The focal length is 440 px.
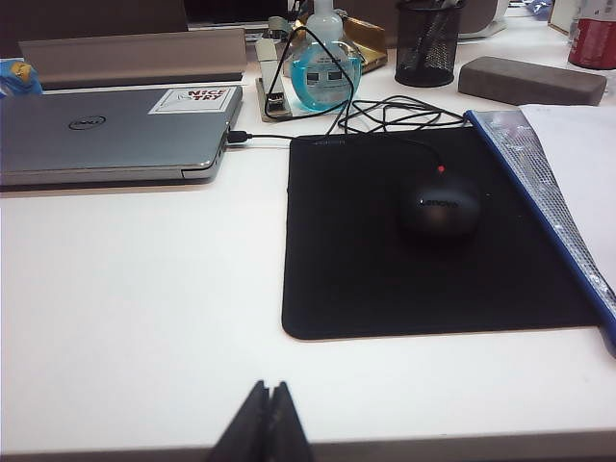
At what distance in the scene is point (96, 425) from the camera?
0.735 ft

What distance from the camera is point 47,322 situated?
0.283m

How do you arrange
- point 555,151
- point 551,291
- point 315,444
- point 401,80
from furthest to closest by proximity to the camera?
point 401,80 > point 555,151 > point 551,291 > point 315,444

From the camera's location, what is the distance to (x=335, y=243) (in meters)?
0.331

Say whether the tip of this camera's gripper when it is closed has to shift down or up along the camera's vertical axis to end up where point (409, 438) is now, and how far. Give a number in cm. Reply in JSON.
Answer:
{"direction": "down", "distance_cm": 6.4}

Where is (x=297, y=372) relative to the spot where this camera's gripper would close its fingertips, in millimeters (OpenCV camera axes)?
(0, 43, 148)

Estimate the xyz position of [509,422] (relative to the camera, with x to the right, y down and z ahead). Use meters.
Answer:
(0.096, 0.095, 0.216)

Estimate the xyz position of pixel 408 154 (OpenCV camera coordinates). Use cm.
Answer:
(9.6, -7.6, 44.3)

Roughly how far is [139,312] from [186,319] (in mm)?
34

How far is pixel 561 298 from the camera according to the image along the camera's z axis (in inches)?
10.86

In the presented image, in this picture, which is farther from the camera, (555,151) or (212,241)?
(555,151)

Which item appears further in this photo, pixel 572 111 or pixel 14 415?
pixel 572 111

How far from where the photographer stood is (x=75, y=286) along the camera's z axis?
0.310 meters

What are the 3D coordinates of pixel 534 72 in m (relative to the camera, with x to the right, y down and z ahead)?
(0.268, -0.190, 0.533)

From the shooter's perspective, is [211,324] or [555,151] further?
[555,151]

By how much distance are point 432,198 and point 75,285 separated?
10.37 inches

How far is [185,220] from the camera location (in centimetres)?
37.0

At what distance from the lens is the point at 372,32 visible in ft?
2.191

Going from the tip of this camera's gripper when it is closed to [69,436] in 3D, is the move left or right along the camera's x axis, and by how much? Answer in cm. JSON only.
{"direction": "left", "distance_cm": 11.3}

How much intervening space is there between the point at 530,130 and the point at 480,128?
47 mm

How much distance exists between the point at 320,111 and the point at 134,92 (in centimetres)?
24.9

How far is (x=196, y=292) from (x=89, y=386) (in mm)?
84

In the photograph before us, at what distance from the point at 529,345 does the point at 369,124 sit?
0.332 meters

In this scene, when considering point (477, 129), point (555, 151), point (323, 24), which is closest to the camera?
point (555, 151)

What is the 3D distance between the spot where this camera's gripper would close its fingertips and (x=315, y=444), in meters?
0.135

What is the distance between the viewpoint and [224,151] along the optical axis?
475 millimetres

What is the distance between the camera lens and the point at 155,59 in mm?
729
